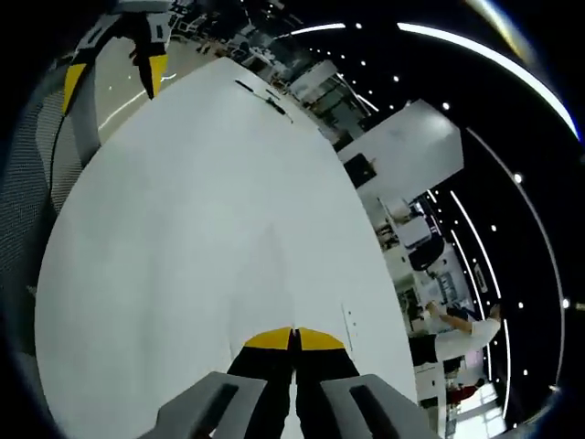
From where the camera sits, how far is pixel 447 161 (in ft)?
5.852

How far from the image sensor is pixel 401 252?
1941 millimetres

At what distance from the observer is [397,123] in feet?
6.192

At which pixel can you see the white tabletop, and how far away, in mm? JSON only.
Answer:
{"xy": [183, 229], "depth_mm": 247}

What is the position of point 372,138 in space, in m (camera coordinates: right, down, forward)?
(1.023, -1.212, 2.114)

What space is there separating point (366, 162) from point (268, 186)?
85.21 inches

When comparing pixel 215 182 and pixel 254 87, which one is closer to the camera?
pixel 215 182

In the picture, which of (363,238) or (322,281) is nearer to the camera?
(322,281)

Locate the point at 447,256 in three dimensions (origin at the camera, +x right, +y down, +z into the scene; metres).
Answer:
(3.830, 0.587, 3.624)

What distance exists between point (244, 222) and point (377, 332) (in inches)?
21.37

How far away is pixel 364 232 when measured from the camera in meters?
0.917

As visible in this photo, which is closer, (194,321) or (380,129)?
(194,321)

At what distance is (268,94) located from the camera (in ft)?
3.157

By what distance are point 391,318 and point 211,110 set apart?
1.020m

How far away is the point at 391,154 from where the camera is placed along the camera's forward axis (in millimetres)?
2030

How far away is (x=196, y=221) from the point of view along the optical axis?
270 mm

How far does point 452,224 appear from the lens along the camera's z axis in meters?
3.561

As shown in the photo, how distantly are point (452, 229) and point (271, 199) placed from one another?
507.2cm
